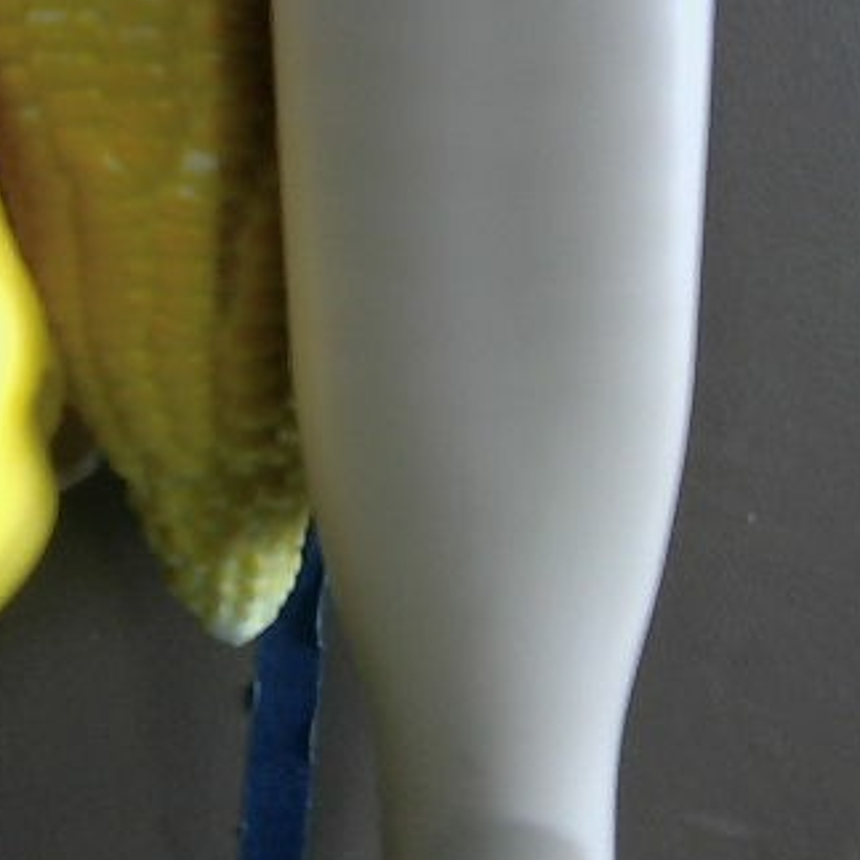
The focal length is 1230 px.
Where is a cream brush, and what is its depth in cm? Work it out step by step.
Pixel: (485, 190)
Endpoints: (291, 298), (698, 298)
Size in the image = 698 − 291 = 407 px
True size ≈ 3.5 cm
Depth = focal length × true size ÷ size in the image = 1230 × 3.5 ÷ 407 = 10.6 cm
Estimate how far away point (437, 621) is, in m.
0.105
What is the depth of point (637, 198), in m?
0.100
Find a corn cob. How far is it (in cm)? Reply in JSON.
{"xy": [113, 59], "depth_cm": 11.2}
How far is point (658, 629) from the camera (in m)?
0.189
